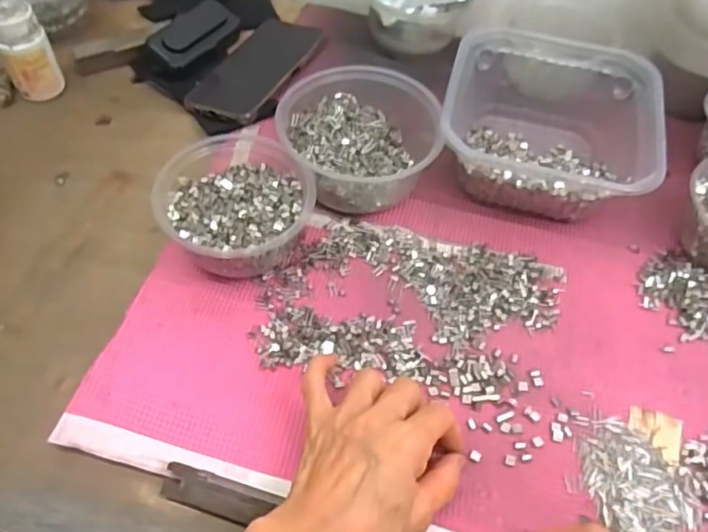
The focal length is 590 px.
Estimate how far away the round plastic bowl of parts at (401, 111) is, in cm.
51.3
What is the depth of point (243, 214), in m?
0.429
